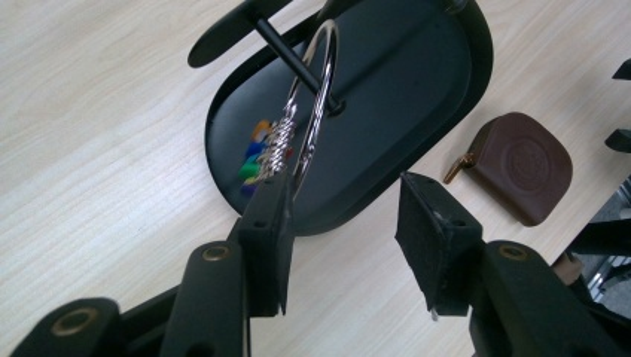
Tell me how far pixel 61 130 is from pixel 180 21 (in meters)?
0.125

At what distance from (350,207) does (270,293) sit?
224 mm

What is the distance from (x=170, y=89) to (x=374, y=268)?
0.237 meters

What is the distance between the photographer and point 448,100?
0.326 meters

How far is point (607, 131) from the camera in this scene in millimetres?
385

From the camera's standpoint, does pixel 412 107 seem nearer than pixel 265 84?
No

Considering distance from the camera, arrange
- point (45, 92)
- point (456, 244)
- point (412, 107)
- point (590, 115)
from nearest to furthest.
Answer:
1. point (456, 244)
2. point (45, 92)
3. point (412, 107)
4. point (590, 115)

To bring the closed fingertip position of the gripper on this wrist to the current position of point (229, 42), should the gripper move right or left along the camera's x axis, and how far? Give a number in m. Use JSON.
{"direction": "left", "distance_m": 0.038}

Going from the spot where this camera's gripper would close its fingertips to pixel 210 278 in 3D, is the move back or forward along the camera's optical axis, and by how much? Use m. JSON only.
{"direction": "back", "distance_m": 0.052}

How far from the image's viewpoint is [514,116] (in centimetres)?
31.8

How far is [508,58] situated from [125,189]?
15.65 inches

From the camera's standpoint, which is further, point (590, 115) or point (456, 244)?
point (590, 115)

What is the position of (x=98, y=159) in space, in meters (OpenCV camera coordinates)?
(-0.167, -0.015, 0.247)

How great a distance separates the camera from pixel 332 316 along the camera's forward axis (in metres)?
0.292

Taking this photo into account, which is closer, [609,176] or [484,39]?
[484,39]

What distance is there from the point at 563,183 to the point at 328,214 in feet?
0.807

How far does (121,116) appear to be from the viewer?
25.2 centimetres

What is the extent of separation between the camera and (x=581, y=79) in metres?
0.376

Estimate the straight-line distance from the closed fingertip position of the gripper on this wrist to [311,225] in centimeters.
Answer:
17.9

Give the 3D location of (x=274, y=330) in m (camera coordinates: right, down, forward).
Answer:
(-0.036, 0.132, 0.278)

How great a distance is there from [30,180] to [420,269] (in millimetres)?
281

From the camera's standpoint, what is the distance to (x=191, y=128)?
0.265 meters

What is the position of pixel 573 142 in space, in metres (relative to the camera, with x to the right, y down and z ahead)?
(0.298, -0.043, 0.371)

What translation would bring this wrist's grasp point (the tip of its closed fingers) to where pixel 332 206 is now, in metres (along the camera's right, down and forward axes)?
(0.006, 0.017, 0.181)

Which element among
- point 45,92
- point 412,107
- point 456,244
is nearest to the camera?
point 456,244

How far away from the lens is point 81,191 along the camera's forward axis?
24.3 centimetres

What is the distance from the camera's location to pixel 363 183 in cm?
30.2
